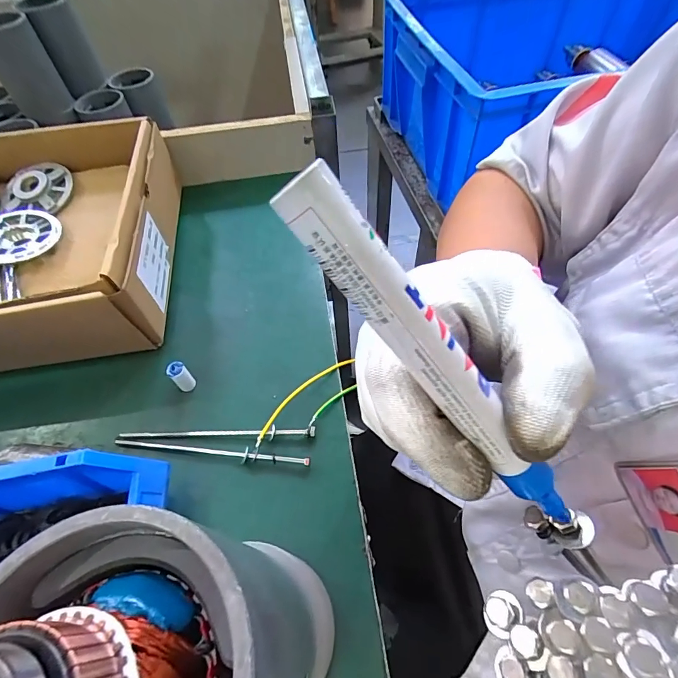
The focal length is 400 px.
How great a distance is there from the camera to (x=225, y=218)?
18.74 inches

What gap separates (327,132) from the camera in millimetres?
479

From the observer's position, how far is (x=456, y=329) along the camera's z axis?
12.5 cm

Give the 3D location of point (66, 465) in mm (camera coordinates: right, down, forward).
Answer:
(-170, 79, 251)

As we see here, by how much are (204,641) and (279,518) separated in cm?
18.6

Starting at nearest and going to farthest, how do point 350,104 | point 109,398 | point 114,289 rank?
point 114,289
point 109,398
point 350,104

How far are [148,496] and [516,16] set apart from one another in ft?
2.79

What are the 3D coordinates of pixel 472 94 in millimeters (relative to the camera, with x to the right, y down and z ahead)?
(131, -242, 382)

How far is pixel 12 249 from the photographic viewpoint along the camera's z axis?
390mm

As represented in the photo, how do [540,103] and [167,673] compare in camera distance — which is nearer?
[167,673]

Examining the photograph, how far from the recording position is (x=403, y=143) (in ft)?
2.12

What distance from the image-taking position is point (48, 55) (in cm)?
61.4

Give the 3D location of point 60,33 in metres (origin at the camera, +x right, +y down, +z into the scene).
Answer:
(-0.442, -0.486, 0.614)

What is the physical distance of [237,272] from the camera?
17.01 inches

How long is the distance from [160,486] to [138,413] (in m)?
0.09

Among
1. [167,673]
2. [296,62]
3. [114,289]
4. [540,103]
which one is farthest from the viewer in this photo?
[296,62]

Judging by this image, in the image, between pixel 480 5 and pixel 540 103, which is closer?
pixel 540 103

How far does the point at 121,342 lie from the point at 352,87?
221.7 cm

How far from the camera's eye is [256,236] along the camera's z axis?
46.0 cm

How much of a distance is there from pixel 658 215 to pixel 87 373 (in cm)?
43.9

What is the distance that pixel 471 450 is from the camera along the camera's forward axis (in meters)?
0.11

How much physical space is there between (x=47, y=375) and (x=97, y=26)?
87.6 cm

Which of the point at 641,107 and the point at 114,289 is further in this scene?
the point at 114,289
